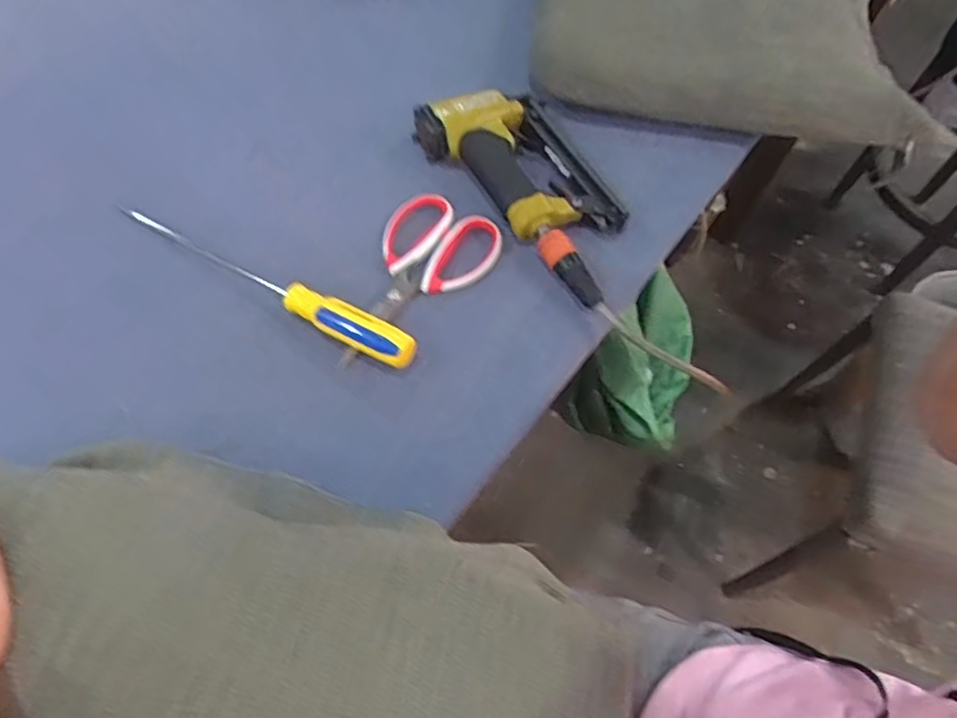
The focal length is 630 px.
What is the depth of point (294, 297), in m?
0.510
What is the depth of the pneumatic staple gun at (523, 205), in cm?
59.7
